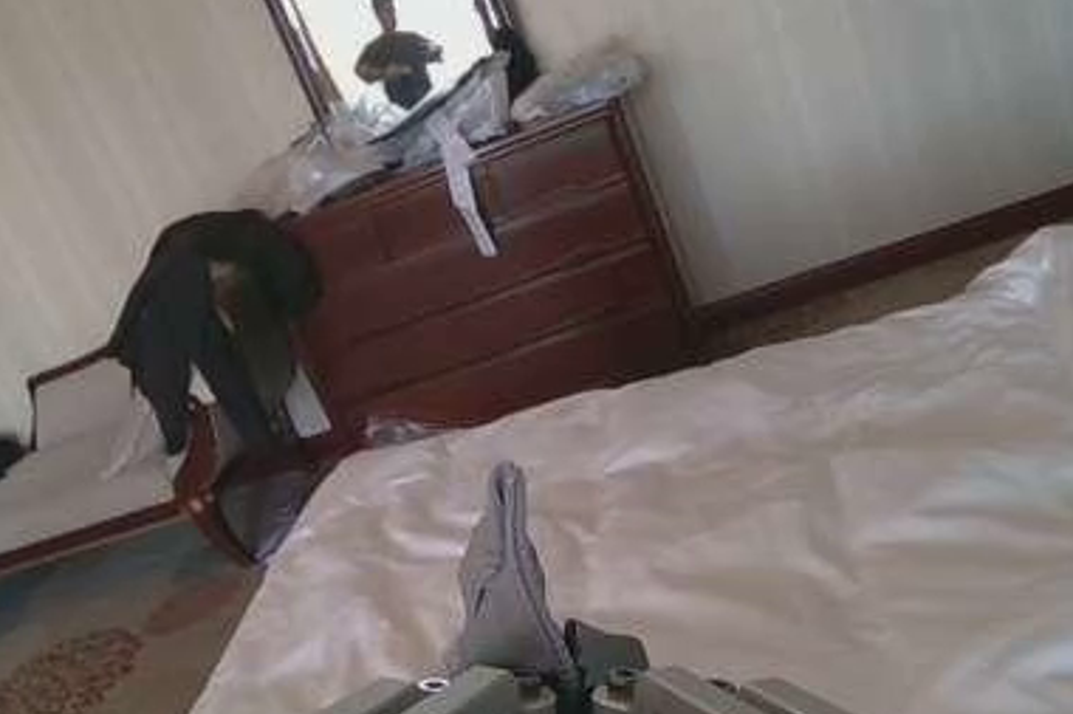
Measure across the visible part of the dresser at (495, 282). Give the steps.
Actual size ≈ 113.4 cm
Opposite edges: (303, 343), (664, 229)
Size in the image = √((664 − 303)² + (343 − 229)²) = 379 px
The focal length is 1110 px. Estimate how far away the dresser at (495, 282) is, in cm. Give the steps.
Distance from the camera = focal length × actual size ÷ size in the image = 1110 × 113.4 ÷ 379 = 332.1 cm
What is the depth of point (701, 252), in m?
3.61
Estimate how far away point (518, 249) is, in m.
3.17
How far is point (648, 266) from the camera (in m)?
3.14
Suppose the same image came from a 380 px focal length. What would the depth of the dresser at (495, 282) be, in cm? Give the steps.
Distance from the camera = focal length × actual size ÷ size in the image = 380 × 113.4 ÷ 379 = 113.7 cm
